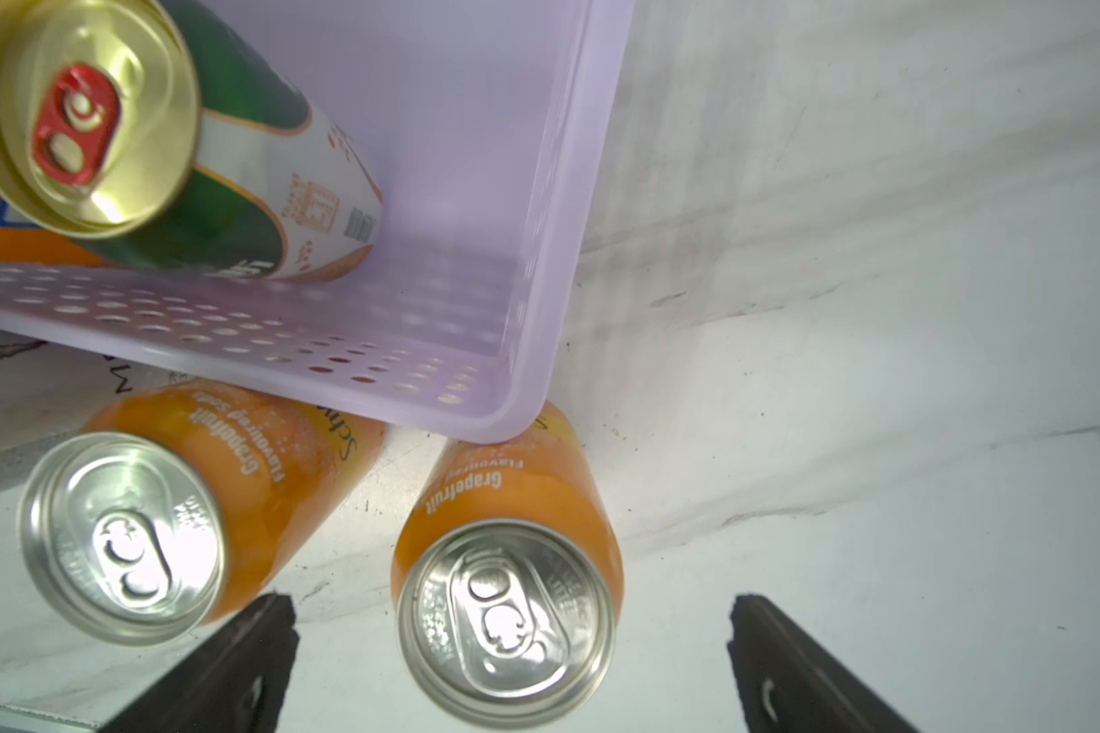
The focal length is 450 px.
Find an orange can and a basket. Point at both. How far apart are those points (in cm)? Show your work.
Orange can: pixel (509, 567), depth ≈ 11.0 cm
Basket: pixel (455, 55), depth ≈ 19.6 cm
Difference across the image ≈ 17.2 cm
Depth difference = 19.6 − 11.0 = 8.6 cm
Distance = √(difference across the image² + depth difference²) = √(17.2² + 8.6²) = 19.2 cm
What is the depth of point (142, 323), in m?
0.16
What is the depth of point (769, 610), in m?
0.09
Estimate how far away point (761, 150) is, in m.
0.20
